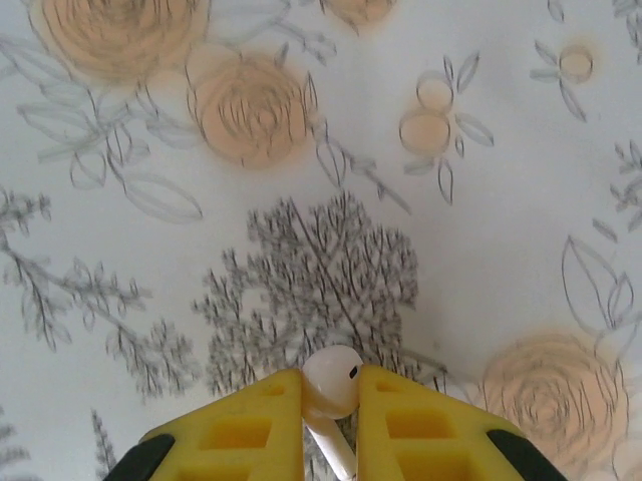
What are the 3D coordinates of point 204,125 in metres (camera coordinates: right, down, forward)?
(-0.029, -0.028, 0.095)

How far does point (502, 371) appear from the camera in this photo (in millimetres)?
99

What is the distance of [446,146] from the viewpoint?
97mm

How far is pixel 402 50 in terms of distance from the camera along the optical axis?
0.096m

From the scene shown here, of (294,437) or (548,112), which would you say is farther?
(548,112)

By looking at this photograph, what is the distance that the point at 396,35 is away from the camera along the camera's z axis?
0.096 meters

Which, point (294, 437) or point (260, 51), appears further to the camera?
point (260, 51)

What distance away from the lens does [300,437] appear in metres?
0.065

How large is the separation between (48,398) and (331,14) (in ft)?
0.384

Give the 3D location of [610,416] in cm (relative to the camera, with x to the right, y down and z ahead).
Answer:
(7.4, 4.6, 10.0)

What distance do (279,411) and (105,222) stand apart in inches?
2.44

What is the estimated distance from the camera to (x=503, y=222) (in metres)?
0.098

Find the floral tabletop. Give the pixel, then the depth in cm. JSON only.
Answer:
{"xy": [482, 199], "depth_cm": 9.8}

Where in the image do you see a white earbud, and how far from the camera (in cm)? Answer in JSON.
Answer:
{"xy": [333, 380], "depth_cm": 9.1}

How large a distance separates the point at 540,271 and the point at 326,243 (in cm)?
5.5

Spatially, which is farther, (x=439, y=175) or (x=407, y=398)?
(x=439, y=175)

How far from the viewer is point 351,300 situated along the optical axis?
0.318 feet

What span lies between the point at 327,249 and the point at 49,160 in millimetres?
71

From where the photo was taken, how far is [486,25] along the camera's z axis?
3.82 inches
